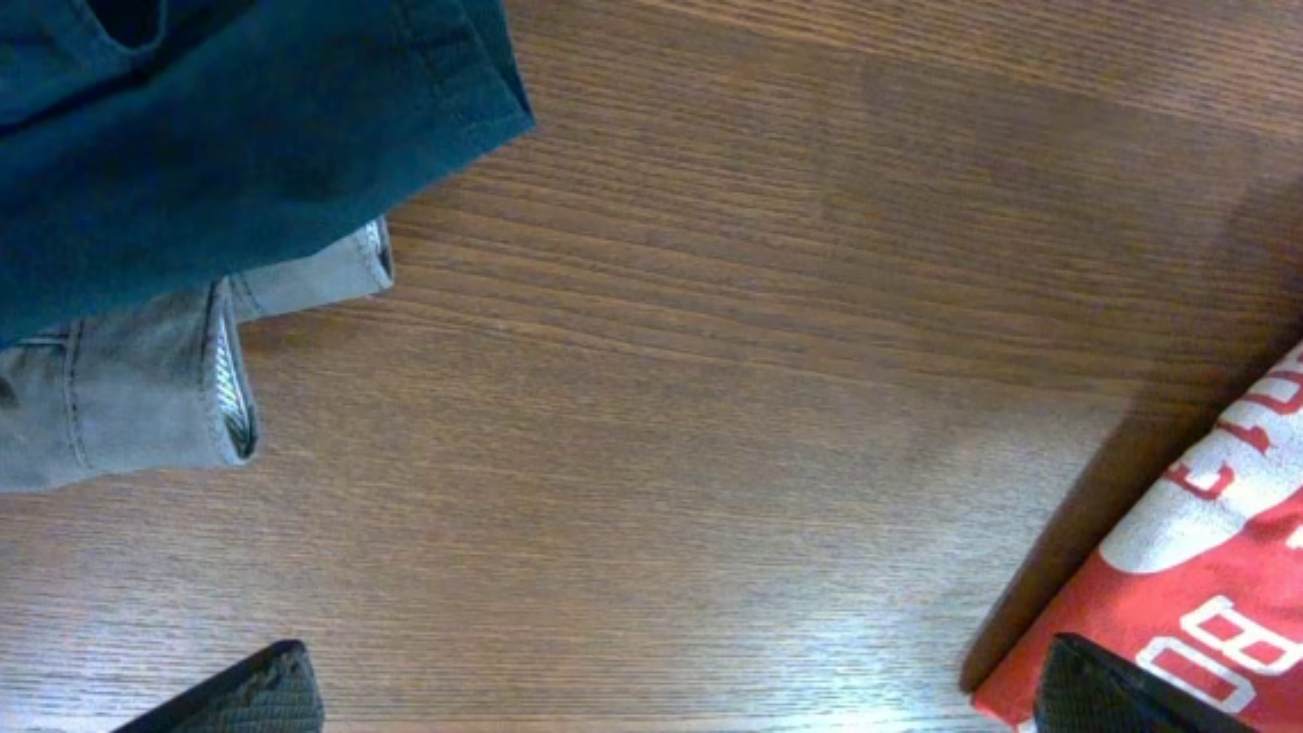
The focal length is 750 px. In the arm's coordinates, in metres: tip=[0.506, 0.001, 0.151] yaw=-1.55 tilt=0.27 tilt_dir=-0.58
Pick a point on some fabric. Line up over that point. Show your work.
Fabric: pixel (1244, 587)
Going straight down, the gripper lands at: (606, 404)
Gap right in the image ≈ 0.229 m
Gap up in the image ≈ -0.066 m
Image right, in the arm's axes = (cos(yaw), sin(yaw)) = (cos(-1.55), sin(-1.55)) = (0.021, -1.000)
Image up, in the arm's axes = (-sin(yaw), cos(yaw)) = (1.000, 0.021)
Move = gap right × image right + gap up × image up = 0.229 × (0.021, -1.000) + (-0.066) × (1.000, 0.021) = (-0.061, -0.230) m
Target = tip + move = (0.506, 0.001) + (-0.061, -0.230) = (0.445, -0.229) m
Length of the move = √((-0.061)² + (-0.230)²) = 0.238 m
Lined up to begin with (within 0.02 m)? 0.238 ≥ 0.02, so no
